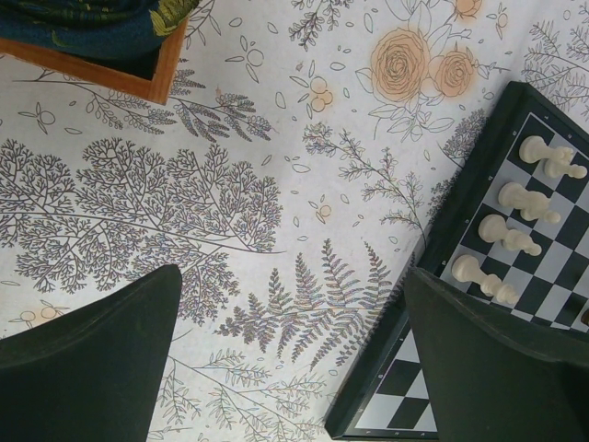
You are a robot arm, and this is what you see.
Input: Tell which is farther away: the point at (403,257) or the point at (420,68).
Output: the point at (403,257)
